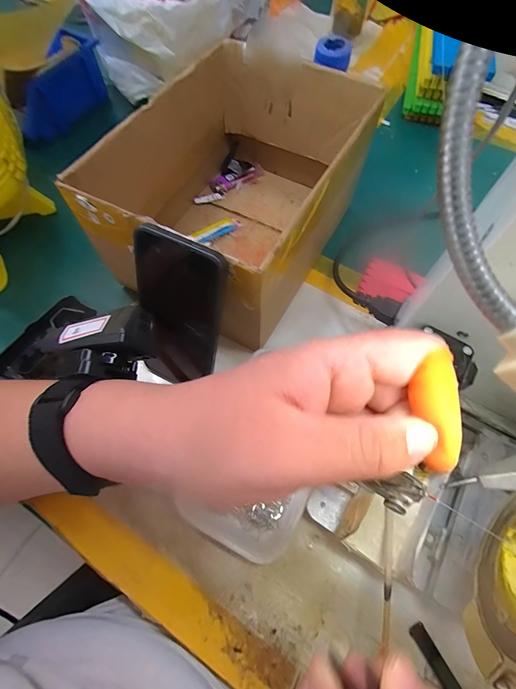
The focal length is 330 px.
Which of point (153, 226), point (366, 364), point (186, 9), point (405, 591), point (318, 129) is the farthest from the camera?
point (186, 9)

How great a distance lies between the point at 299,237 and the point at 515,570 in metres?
0.255

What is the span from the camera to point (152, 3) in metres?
0.420

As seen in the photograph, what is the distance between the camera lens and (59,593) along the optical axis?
35.8cm

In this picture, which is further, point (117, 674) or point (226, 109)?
point (226, 109)

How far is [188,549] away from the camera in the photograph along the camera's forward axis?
0.283 meters

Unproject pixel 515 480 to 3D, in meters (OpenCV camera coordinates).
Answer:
(0.122, 0.064, 0.157)

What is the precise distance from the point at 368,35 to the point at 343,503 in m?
0.817

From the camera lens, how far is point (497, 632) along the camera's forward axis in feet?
0.534

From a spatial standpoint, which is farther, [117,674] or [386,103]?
[386,103]

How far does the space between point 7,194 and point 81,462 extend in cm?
34.5

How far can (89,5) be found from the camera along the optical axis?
1.547 feet

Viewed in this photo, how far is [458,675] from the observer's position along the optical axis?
0.250 m

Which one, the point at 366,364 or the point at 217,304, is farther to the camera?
the point at 217,304

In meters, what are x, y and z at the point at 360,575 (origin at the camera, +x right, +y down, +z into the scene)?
(0.085, 0.192, 0.274)

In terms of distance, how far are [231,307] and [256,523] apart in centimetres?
19.0

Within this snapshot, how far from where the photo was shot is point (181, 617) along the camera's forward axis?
26.7 centimetres

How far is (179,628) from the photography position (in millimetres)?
265

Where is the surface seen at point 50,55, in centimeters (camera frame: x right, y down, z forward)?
(-31.5, -44.0, 50.2)

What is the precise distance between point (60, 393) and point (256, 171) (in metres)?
0.415

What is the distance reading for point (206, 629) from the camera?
0.264m

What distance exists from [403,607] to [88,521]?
0.275 metres

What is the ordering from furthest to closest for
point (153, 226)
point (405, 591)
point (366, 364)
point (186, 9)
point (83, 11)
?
point (83, 11) > point (186, 9) > point (405, 591) > point (153, 226) > point (366, 364)
